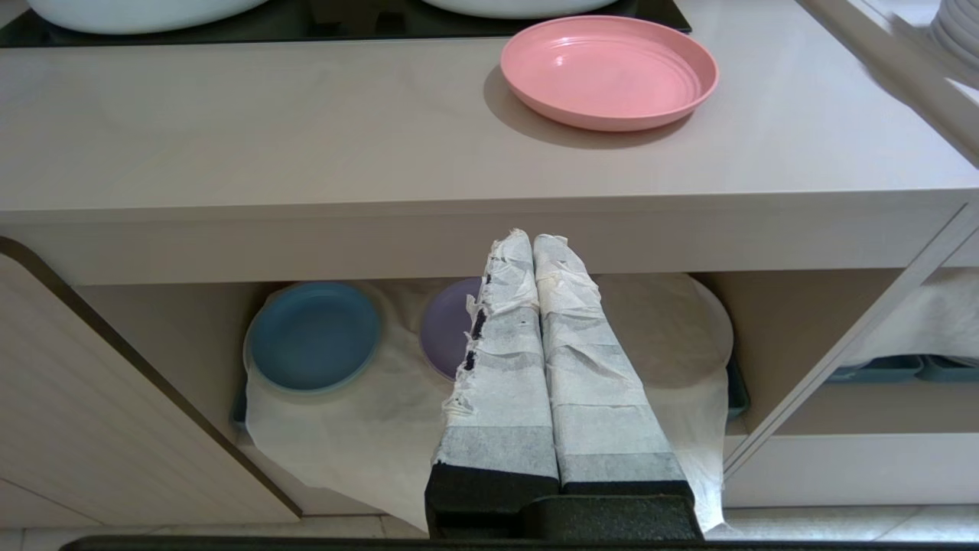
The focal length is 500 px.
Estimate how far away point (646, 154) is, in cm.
40.0
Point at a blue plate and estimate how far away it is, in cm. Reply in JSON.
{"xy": [313, 336], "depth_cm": 76.6}
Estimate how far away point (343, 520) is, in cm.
98.2
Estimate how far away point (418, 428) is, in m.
0.708
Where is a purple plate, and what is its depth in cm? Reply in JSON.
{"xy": [452, 325], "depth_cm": 77.6}
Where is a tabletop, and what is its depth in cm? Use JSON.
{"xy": [307, 130], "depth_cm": 43.0}
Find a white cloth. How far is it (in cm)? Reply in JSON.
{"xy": [368, 429], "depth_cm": 70.7}
